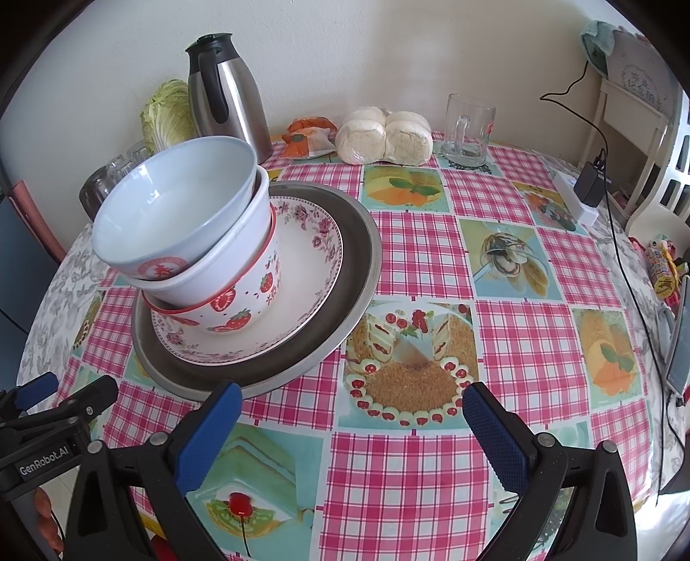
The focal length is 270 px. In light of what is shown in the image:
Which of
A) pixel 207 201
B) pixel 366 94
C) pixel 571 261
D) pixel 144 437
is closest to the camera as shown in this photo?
pixel 207 201

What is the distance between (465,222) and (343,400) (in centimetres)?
25.0

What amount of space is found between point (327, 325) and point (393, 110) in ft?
1.778

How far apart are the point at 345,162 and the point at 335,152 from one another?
3.6cm

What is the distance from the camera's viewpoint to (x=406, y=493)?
0.501 feet

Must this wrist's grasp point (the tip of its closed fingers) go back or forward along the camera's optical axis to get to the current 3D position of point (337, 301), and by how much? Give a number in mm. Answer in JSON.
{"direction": "forward", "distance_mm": 44}

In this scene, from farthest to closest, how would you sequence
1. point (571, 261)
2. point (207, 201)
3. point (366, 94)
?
point (366, 94) → point (571, 261) → point (207, 201)

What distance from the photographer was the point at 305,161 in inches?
15.42

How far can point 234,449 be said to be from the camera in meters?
0.175

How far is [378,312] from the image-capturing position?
235 millimetres

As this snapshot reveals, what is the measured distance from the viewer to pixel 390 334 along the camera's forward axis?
0.224 m

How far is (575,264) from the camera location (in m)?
0.252

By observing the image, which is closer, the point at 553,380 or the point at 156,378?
the point at 156,378

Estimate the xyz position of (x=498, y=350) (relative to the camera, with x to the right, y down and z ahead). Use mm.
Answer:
(132, 41, 207)

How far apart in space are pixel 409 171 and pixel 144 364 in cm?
39.9

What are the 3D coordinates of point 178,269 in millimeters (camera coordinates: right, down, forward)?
(-84, -17, 110)

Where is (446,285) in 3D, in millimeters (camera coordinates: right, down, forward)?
(94, -18, 247)

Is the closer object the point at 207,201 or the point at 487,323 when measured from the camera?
the point at 207,201

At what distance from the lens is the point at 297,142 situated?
0.366m

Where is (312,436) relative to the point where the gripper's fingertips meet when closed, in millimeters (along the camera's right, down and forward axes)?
(-29, 63, 53)

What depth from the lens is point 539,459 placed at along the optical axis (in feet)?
0.171

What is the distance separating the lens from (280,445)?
178 millimetres

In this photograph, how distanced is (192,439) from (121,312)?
32.4 cm

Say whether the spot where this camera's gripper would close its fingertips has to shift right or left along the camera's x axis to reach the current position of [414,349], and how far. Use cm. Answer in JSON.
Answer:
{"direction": "right", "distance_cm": 5.3}

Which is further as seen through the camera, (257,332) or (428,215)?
(428,215)

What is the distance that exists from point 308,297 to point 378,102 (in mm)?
505

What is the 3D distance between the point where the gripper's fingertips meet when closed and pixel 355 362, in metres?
0.084
